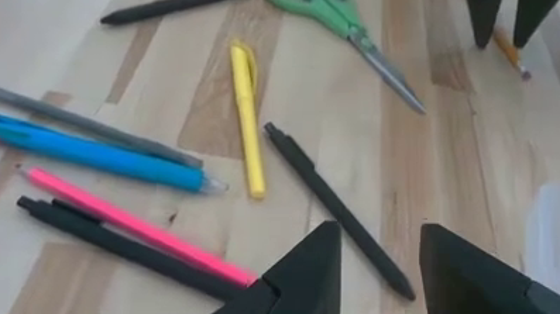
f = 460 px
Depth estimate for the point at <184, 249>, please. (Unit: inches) 9.8
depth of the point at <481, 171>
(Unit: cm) 31.8
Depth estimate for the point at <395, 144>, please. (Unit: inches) 12.7
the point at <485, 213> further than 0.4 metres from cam no
